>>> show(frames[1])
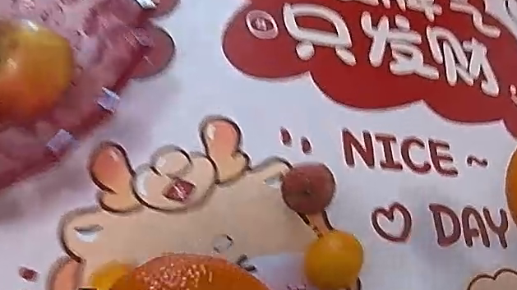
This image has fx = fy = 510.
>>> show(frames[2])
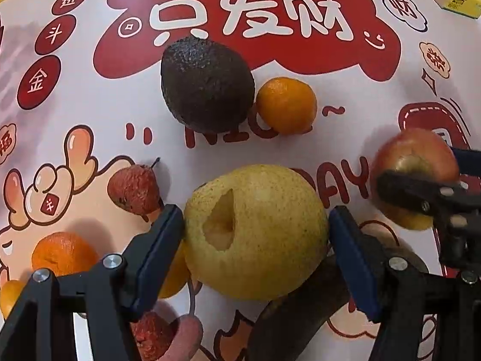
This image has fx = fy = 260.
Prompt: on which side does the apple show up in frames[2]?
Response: Right.

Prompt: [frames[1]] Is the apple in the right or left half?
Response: Left.

